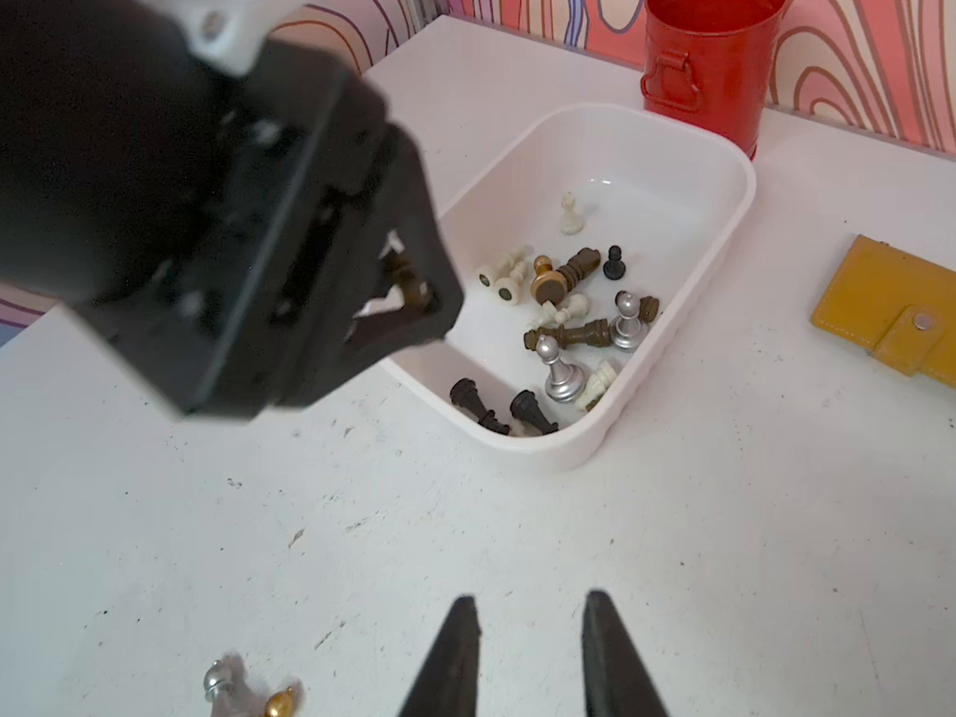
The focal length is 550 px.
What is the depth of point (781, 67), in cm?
49.1
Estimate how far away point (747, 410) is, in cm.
32.4
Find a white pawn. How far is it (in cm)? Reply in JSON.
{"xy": [569, 201], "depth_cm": 41.6}
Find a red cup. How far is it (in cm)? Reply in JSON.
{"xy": [715, 4], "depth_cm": 41.5}
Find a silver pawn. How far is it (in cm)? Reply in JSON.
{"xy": [563, 387], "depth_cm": 33.6}
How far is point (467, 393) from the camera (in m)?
0.338
